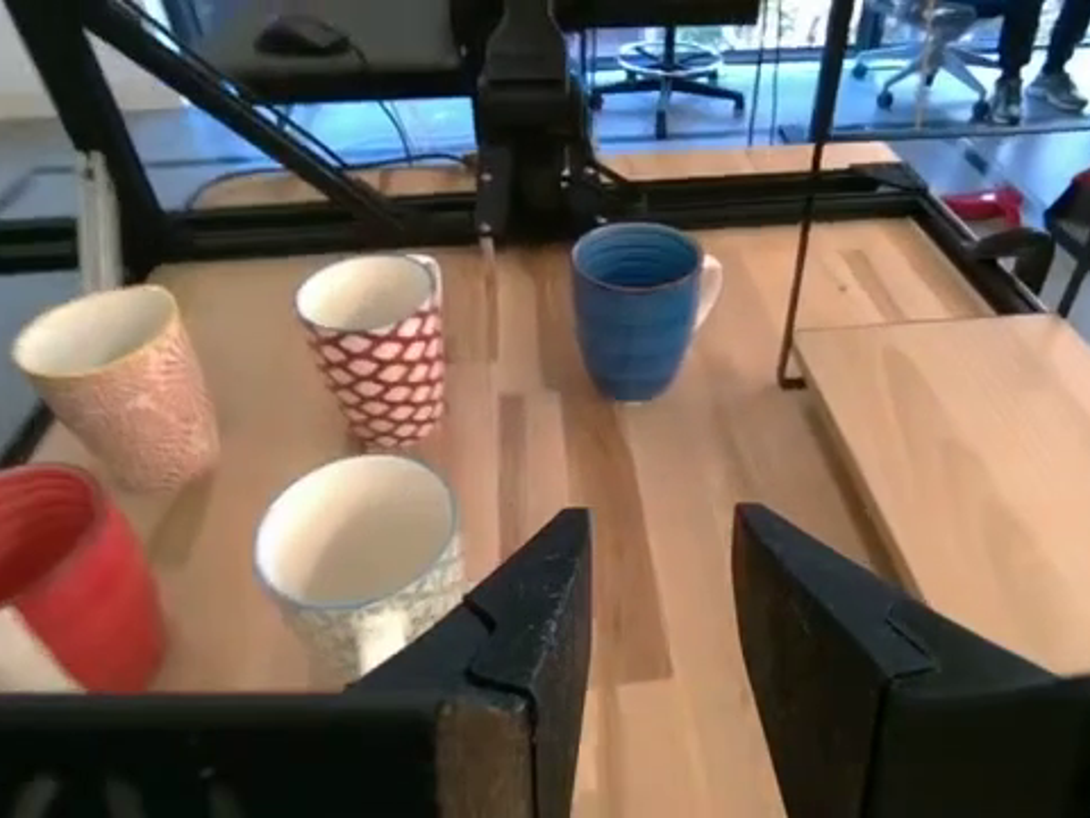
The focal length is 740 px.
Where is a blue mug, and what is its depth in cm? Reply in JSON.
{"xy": [636, 307], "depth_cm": 45.6}
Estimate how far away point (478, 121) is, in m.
0.621
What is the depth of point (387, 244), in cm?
69.1
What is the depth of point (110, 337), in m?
0.451
